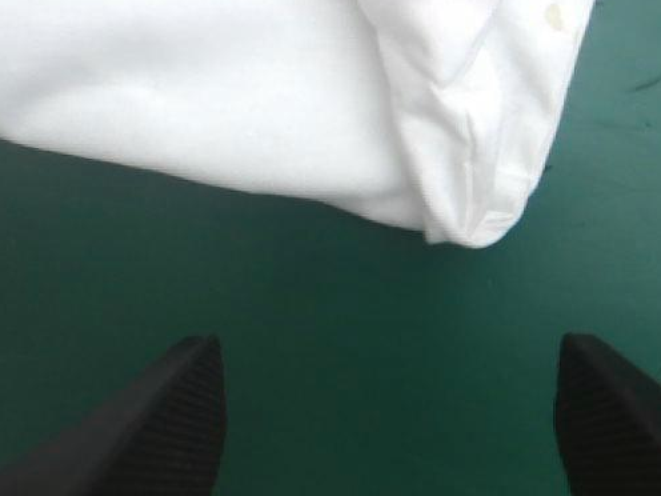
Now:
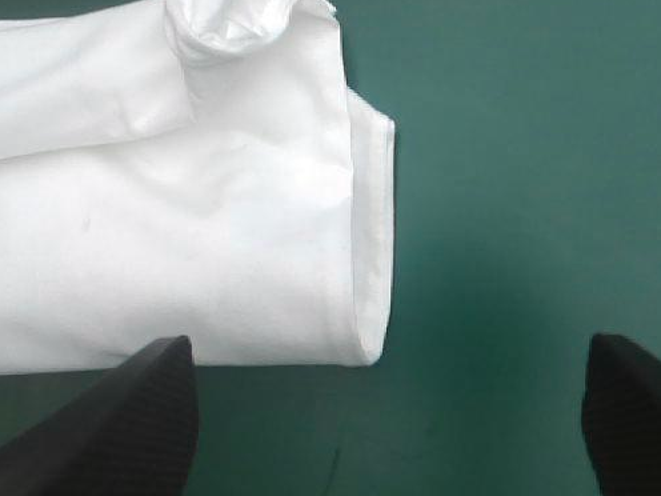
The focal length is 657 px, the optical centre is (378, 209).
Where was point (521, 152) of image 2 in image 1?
out of view
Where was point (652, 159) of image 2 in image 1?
out of view
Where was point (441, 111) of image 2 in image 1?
out of view
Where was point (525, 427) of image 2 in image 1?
out of view
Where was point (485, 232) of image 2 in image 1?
out of view
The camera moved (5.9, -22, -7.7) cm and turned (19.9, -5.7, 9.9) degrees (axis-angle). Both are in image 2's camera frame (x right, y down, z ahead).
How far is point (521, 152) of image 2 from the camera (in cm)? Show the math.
In image 1: out of view, so can't triangulate
Estimated depth ≈ 25.7 cm
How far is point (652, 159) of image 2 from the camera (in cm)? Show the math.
In image 1: out of view, so can't triangulate
Estimated depth ≈ 25.1 cm
